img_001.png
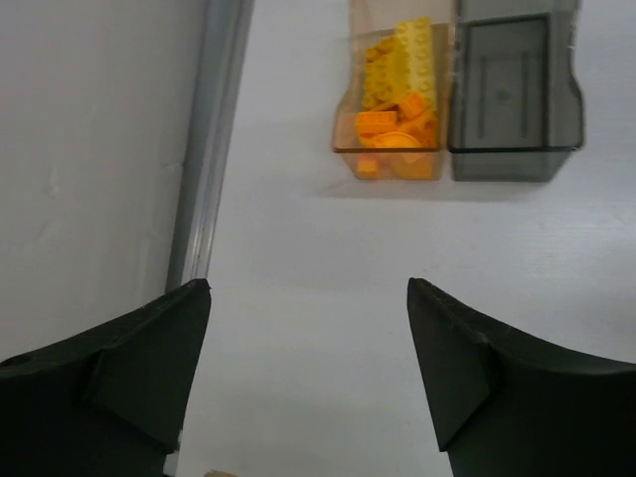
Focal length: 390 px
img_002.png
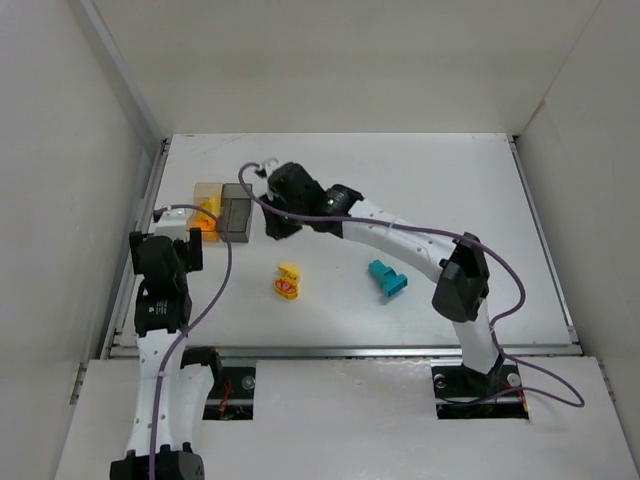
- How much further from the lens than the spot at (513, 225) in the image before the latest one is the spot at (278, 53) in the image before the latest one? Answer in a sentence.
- The depth offset of the spot at (278, 53) in the image before the latest one relative to the spot at (513, 225) in the image before the latest one is 10.8 centimetres.
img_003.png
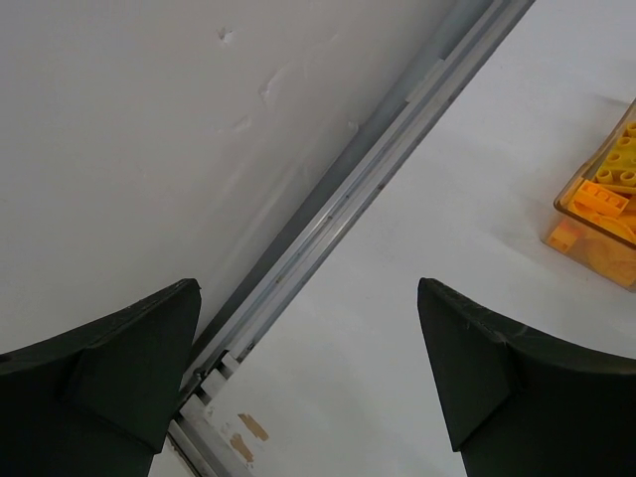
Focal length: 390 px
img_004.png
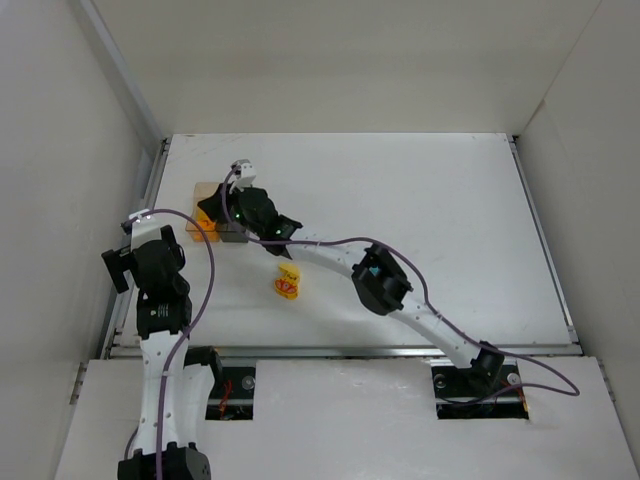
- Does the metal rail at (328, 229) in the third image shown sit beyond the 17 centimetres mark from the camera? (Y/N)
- Y
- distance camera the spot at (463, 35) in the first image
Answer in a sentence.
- Seen from the camera, the spot at (463, 35) in the first image lies at a depth of 34.0 centimetres.
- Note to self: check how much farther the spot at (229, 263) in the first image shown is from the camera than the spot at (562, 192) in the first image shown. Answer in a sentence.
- The spot at (229, 263) in the first image shown is farther from the camera than the spot at (562, 192) in the first image shown by 7.6 centimetres.
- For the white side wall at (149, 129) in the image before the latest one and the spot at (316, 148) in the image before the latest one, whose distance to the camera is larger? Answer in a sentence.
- Looking at the white side wall at (149, 129) in the image before the latest one and the spot at (316, 148) in the image before the latest one, the one further back is the spot at (316, 148) in the image before the latest one.
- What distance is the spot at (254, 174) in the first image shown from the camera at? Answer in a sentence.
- The camera depth at the spot at (254, 174) in the first image shown is 37.7 centimetres.
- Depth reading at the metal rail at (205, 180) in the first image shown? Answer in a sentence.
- Relative to the camera, the metal rail at (205, 180) in the first image shown sits at a depth of 44.1 centimetres.
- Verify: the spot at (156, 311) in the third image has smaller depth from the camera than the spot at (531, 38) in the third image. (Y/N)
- Y
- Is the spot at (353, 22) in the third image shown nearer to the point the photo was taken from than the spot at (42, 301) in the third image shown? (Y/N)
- N
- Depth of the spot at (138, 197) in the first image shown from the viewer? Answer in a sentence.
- The camera's distance to the spot at (138, 197) in the first image shown comes out to 40.6 centimetres.
